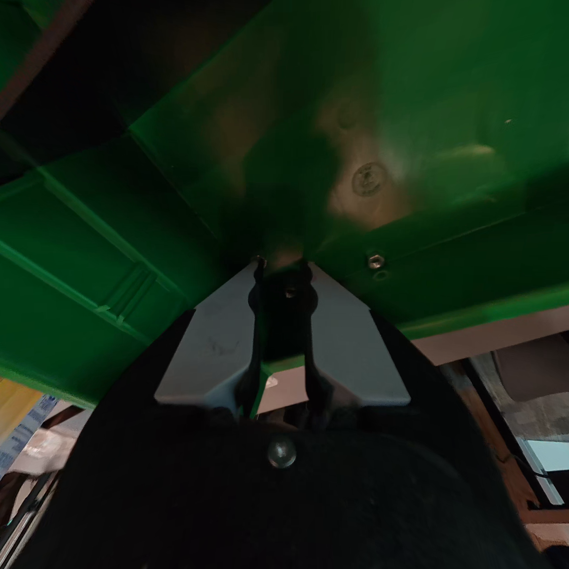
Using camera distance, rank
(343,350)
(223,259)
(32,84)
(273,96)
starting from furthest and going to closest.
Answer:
1. (223,259)
2. (273,96)
3. (343,350)
4. (32,84)

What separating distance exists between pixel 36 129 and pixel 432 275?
6.56 inches

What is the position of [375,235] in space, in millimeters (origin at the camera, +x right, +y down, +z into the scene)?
(54, -29, 142)

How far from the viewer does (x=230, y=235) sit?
14.9 centimetres

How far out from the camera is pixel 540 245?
114 millimetres

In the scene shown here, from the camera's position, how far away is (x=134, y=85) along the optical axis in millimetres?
79

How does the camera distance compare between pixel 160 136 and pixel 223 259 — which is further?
pixel 223 259

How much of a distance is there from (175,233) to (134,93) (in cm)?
5.7

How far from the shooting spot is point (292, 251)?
0.154m

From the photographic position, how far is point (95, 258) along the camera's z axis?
87 millimetres

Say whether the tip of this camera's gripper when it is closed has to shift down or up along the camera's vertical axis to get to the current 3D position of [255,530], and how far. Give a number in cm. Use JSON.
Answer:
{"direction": "down", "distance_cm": 5.6}

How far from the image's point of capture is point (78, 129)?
0.077 meters

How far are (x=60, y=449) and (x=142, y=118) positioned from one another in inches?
31.35

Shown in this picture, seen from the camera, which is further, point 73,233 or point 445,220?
point 445,220

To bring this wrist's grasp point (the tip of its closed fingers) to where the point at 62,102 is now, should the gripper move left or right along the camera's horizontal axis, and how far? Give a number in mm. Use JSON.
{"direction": "left", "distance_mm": 54}

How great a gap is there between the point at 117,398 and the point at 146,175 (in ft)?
0.334

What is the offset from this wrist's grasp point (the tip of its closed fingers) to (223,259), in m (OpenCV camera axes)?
(-0.039, -0.002, 0.002)

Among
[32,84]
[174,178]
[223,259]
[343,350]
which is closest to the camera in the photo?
[32,84]

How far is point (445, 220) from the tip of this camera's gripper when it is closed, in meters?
0.095

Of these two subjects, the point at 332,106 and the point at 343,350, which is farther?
the point at 332,106

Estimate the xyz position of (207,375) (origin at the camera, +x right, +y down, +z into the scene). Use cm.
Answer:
(-2.2, 2.6, 6.9)

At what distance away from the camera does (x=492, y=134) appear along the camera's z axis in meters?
0.105

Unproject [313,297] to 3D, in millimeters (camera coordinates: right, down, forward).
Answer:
(13, 5, 104)

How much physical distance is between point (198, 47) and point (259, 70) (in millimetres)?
23

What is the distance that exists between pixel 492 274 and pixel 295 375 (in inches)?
7.98

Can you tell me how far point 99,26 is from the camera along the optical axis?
0.043 metres

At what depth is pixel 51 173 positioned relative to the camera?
80 millimetres
